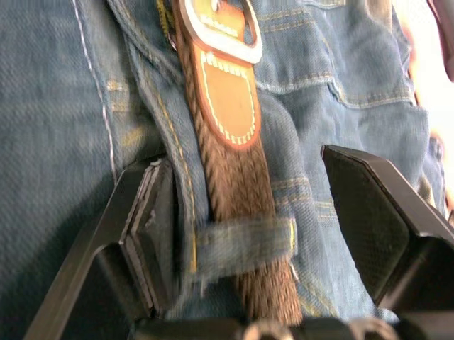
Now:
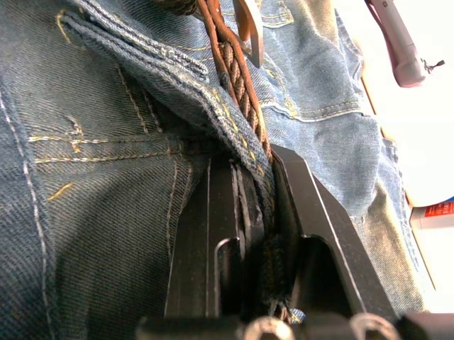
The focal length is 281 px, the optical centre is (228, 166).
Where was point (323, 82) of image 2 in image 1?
[372, 68]
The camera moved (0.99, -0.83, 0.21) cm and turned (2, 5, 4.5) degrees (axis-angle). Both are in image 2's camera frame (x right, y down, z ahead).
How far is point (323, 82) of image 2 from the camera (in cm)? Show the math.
Same point in image 1: (372, 68)
Lens distortion: small
Without the rotation = (372, 68) rotated by (-2, -5, -4.5) degrees = (334, 73)
Parallax in x = 334 - 323 = 11 px
Pixels from centre = 334 - 228 = 106 px
Depth = (focal length × move right - pixels from centre × move ahead) / parallax = (281 × 0.99 - 106 × 0.21) / 11 = (278.19 - 22.26) / 11 = 255.93 / 11 = 23.3 cm
